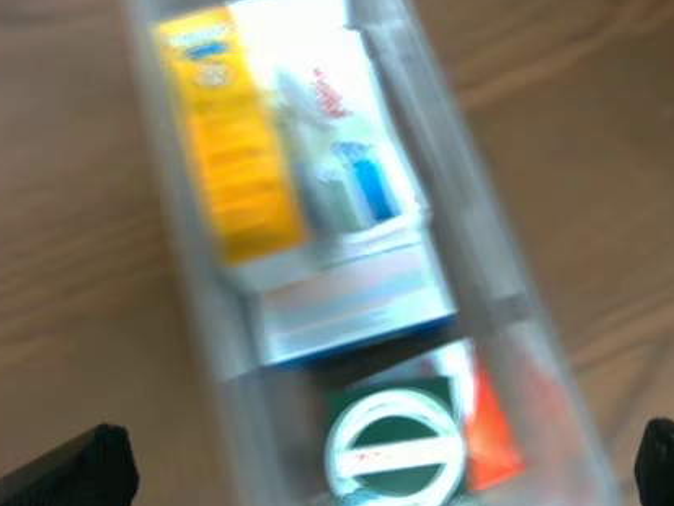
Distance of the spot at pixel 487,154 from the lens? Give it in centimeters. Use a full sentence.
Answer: The estimated depth of the spot at pixel 487,154 from the camera is 34.2 cm.
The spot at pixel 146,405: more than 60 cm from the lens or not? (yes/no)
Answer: No.
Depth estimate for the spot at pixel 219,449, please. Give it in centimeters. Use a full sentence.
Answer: Seen from the camera, the spot at pixel 219,449 lies at a depth of 29.2 cm.
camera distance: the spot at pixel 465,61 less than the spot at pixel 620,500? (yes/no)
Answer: No.
